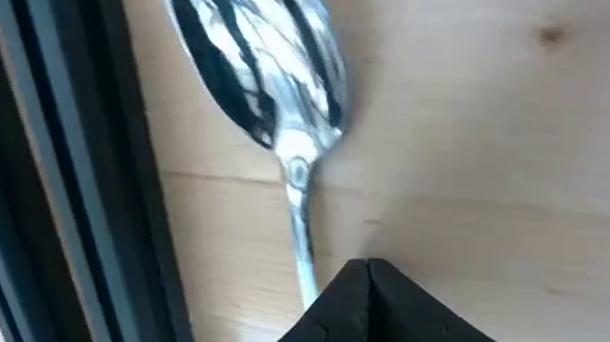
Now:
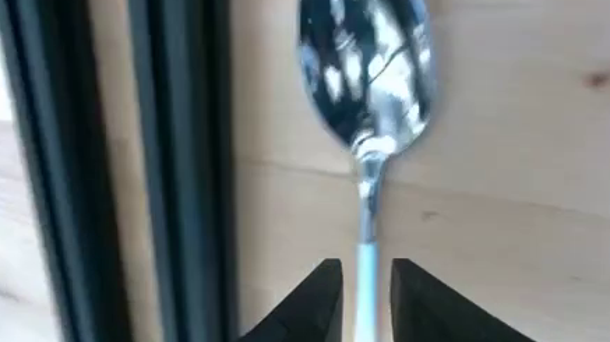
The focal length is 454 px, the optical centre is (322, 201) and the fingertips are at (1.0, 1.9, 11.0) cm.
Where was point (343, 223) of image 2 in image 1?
[280, 239]
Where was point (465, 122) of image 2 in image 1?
[395, 105]
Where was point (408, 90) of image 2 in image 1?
[306, 69]
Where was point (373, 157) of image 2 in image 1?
[297, 157]
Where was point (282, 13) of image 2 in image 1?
[160, 0]
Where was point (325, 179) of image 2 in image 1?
[253, 188]
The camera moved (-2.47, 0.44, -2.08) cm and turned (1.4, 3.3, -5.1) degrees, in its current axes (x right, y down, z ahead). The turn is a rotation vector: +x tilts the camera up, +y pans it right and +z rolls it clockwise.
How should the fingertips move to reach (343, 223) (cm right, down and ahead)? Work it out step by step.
Match in image 1: (280, 239)
Lens distortion: small
Corrected for the turn = (280, 239) rotated by (-1.4, -3.3, 5.1) degrees = (250, 245)
Shift in x = 250 − 343 = -93 px
Pixels from centre = 250 − 322 = -72 px
Depth = (focal length × move right − pixels from centre × move ahead) ÷ shift = (454 × (-2.47) − (-72) × (-2.08)) ÷ (-93) = (-1121.38 − 149.76) ÷ (-93) = -1271.14 ÷ (-93) = 13.7 cm
Right of the camera = (x − centre x) × depth ÷ focal length = (343 − 322) × 13.7 ÷ 454 = 0.6 cm
Down from the camera = (y − centre y) × depth ÷ focal length = (223 − 201) × 13.7 ÷ 454 = 0.7 cm
From the fingertips = (right, down, depth) − fingertips = (0.6, 0.7, 13.7) − (1.0, 1.9, 11.0) = (-0.4, -1.2, 2.7) cm
Between the fingers? no
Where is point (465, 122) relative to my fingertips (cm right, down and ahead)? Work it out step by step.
Match in image 1: (395, 105)
Lens distortion: small
Corrected for the turn = (395, 105) rotated by (-1.4, -3.3, 5.1) degrees = (376, 123)
Shift in x = 376 − 465 = -89 px
Pixels from centre = 376 − 322 = 54 px
Depth = (focal length × move right − pixels from centre × move ahead) ÷ shift = (454 × (-2.47) − 54 × (-2.08)) ÷ (-89) = (-1121.38 − (-112.32)) ÷ (-89) = -1009.06 ÷ (-89) = 11.3 cm
Right of the camera = (x − centre x) × depth ÷ focal length = (465 − 322) × 11.3 ÷ 454 = 3.6 cm
Down from the camera = (y − centre y) × depth ÷ focal length = (122 − 201) × 11.3 ÷ 454 = -2.0 cm
From the fingertips = (right, down, depth) − fingertips = (3.6, -2.0, 11.3) − (1.0, 1.9, 11.0) = (2.6, -3.9, 0.3) cm
Between the fingers? no
